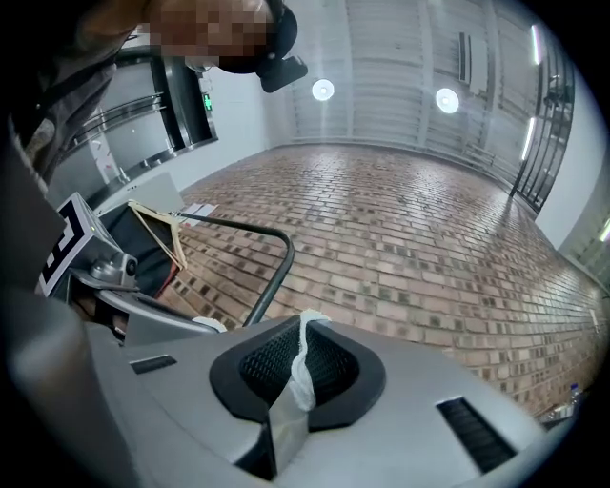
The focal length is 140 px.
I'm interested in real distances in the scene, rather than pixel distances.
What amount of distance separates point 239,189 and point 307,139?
3.34 m

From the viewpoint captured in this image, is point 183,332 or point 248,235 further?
point 248,235

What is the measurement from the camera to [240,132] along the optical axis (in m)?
2.50

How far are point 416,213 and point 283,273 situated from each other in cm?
94.1

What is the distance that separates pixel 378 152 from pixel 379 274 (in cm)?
272.8

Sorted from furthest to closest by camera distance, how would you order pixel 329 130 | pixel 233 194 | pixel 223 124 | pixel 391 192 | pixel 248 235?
1. pixel 329 130
2. pixel 223 124
3. pixel 233 194
4. pixel 391 192
5. pixel 248 235

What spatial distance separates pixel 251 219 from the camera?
34.86 inches

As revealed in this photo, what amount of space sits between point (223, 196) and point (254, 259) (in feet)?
3.22

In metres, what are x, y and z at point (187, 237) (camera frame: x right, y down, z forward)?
(-0.820, -0.033, 0.833)

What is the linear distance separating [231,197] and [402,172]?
1839 mm

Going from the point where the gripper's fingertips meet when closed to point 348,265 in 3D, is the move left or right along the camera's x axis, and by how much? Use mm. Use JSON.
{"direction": "right", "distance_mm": 182}

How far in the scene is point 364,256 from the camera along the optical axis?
594mm

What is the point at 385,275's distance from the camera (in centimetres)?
51.6

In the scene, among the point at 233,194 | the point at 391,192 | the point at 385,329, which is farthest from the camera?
the point at 233,194

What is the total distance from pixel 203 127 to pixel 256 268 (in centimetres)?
291.9

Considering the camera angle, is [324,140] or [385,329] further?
[324,140]

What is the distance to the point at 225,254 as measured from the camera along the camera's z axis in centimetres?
67.8

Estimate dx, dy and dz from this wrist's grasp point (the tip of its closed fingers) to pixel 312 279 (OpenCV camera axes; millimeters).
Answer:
(32, 90, 433)

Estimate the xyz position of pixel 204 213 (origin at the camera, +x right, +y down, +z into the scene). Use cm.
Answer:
(-84.3, -23.8, 104.3)

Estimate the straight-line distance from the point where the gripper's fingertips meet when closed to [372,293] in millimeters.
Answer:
459

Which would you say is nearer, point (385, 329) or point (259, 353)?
point (259, 353)

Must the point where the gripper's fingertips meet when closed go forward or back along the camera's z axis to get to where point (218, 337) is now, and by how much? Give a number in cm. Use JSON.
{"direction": "back", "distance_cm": 4.5}

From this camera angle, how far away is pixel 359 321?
40.9 cm

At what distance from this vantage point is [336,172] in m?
1.41

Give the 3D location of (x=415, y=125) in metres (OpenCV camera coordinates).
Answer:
(2.775, -2.979, 2.505)

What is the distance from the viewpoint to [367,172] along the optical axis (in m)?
1.36

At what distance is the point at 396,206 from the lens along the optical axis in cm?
86.3
